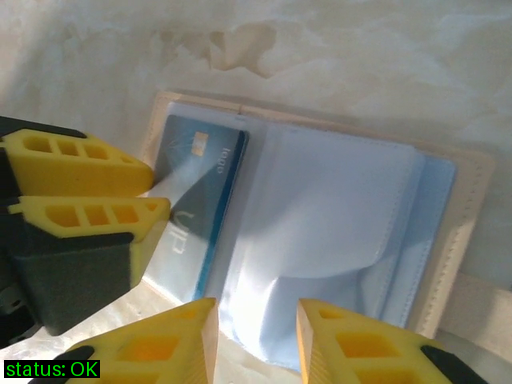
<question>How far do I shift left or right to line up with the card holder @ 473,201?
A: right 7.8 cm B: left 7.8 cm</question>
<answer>A</answer>
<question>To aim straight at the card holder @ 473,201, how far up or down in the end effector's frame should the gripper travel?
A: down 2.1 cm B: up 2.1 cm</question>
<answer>B</answer>
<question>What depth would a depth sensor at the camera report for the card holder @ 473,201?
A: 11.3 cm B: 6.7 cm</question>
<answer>A</answer>
